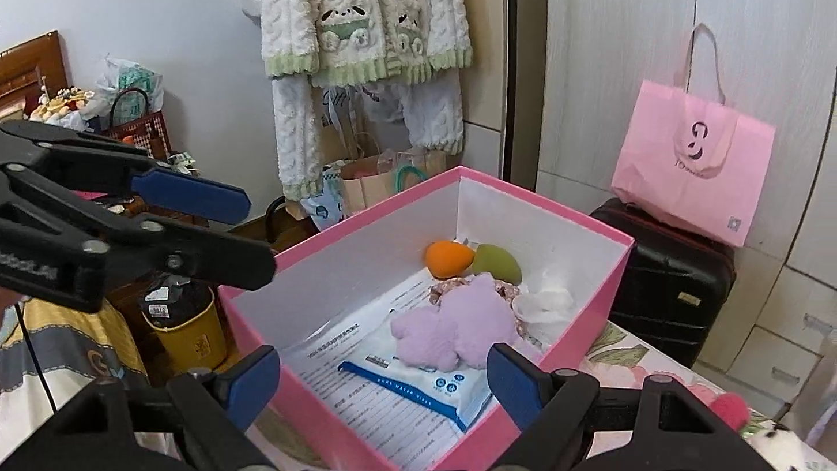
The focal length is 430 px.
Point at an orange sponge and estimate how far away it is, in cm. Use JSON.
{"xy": [448, 257], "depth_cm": 44.8}
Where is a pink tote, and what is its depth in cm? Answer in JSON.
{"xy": [693, 164], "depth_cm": 66.4}
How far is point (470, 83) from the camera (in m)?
1.201
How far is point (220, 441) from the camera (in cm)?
6.6
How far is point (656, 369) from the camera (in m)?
0.341
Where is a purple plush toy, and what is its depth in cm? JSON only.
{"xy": [454, 323], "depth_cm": 34.3}
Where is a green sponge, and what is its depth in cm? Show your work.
Pixel: (497, 262)
Opposite edges: (474, 257), (521, 269)
Size in pixels = √((521 - 474)² + (269 - 257)²) = 49 px
True size ≈ 5.1 cm
Depth = focal length · true size / size in pixels = 430 · 5.1 / 49 = 44.8 cm
